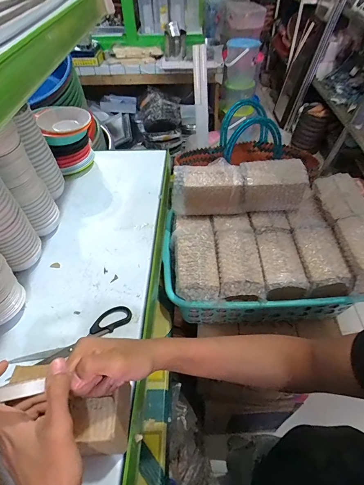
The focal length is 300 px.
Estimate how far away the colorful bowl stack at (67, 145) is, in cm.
75.6
